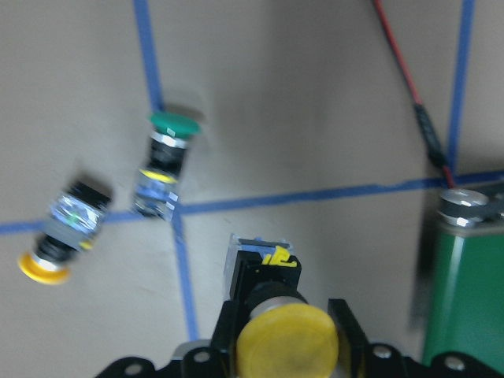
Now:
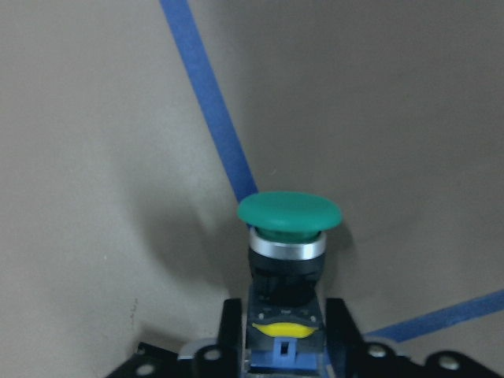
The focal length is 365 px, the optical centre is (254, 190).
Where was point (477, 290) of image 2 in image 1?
[272, 193]
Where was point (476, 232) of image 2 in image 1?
[276, 161]
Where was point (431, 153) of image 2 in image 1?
[260, 113]
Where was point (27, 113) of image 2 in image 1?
[37, 30]
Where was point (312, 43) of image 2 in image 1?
[208, 37]
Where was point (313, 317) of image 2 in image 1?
[175, 175]
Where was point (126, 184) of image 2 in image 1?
[89, 87]
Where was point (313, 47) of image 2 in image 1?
[208, 39]
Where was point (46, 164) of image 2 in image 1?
[42, 63]
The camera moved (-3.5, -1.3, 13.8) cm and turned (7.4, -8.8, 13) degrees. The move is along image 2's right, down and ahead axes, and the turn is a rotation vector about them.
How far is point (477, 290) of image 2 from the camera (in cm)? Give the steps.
Match in image 1: (272, 193)
Lens distortion: small
Without the rotation = (272, 193) rotated by (-7.4, 8.8, -13) degrees = (335, 230)
Shift in x = 335 − 477 = -142 px
Pixels from centre = 335 − 254 = 81 px
Depth = (focal length × move right − pixels from centre × move ahead) / shift = (365 × (-3.5) − 81 × 13.8) / (-142) = (-1277.5 − 1117.8) / (-142) = -2395.3 / (-142) = 16.9 cm
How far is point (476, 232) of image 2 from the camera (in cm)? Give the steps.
Match in image 1: (276, 161)
Lens distortion: small
Without the rotation = (276, 161) rotated by (-7.4, 8.8, -13) degrees = (331, 197)
Shift in x = 331 − 476 = -145 px
Pixels from centre = 331 − 254 = 77 px
Depth = (focal length × move right − pixels from centre × move ahead) / shift = (365 × (-3.5) − 77 × 13.8) / (-145) = (-1277.5 − 1062.6) / (-145) = -2340.1 / (-145) = 16.1 cm
